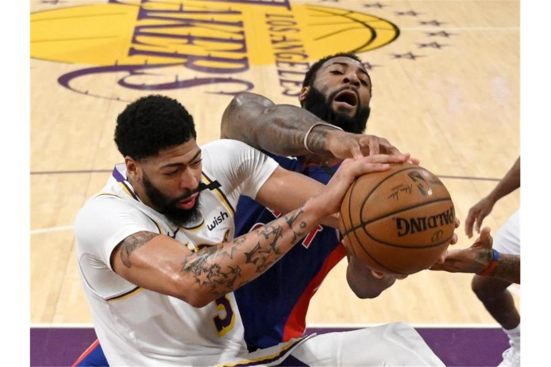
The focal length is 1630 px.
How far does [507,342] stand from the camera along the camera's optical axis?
10.1 metres

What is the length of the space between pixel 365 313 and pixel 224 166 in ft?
13.2

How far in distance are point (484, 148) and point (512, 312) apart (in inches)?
244

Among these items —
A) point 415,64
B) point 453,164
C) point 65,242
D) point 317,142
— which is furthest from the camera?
point 415,64

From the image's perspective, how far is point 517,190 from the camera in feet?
46.2

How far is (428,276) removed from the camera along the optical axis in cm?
1164

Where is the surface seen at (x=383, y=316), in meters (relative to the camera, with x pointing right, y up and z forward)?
(0.70, -0.87, 10.61)

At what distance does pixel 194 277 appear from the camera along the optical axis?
5.57 metres

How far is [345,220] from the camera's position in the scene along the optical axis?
5777mm

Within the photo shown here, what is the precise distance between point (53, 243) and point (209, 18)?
431 inches

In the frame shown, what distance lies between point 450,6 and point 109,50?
668cm

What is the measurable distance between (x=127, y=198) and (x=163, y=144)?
0.32m

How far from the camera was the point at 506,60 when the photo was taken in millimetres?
20422

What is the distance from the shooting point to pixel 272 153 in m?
7.36

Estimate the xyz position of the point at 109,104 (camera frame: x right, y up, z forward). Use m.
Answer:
(-1.73, 0.82, 16.92)

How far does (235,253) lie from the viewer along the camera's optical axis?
5.66 m

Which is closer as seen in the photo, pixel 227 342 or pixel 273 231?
pixel 273 231

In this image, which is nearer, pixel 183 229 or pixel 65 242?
pixel 183 229

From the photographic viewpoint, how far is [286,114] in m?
7.30

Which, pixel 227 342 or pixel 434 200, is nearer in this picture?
pixel 434 200

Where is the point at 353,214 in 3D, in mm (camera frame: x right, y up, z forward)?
(273, -107, 5684)

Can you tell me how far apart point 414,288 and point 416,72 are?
8365 mm

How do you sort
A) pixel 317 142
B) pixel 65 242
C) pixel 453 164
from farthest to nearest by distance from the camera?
1. pixel 453 164
2. pixel 65 242
3. pixel 317 142
